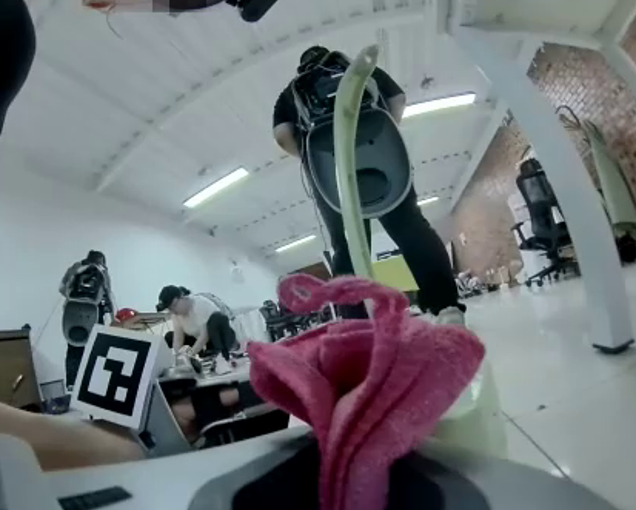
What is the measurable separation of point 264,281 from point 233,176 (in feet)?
11.487

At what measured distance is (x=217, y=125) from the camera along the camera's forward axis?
2.949 meters

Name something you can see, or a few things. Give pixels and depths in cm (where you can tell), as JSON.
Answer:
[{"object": "cloth", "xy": [367, 381]}, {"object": "brush handle", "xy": [348, 131], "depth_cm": 20.8}]

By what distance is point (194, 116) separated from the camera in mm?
2677

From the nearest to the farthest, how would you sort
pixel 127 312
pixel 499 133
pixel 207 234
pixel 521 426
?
pixel 521 426 → pixel 127 312 → pixel 499 133 → pixel 207 234

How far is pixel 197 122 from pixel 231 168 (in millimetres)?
1081

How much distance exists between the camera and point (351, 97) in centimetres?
21.5

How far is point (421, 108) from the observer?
2.762m

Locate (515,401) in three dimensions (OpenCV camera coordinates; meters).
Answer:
(0.260, 0.179, 0.199)

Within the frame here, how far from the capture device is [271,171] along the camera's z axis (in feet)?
13.082

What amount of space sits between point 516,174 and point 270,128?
147.81 inches

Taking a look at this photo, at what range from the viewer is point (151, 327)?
2.384m

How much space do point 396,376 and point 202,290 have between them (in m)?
4.730

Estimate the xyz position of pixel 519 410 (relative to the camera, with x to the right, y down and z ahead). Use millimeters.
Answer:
(245, 175, 175)

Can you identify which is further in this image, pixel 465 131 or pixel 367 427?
pixel 465 131

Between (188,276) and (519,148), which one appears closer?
(519,148)

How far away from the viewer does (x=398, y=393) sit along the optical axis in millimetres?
61

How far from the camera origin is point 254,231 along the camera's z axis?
6.058 meters
